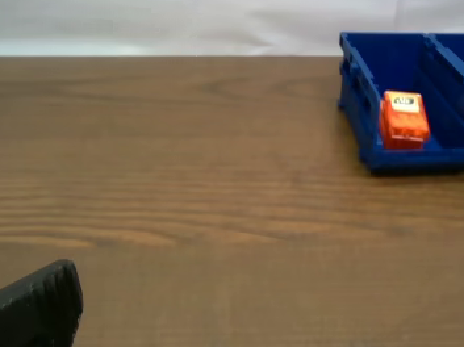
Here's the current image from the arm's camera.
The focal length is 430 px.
### Does the orange candy measure less than 4 inches from side to side? Write 1 for yes and 0 for no.
1

### How far is the orange candy from where the picture was taken?
about 14.9 inches

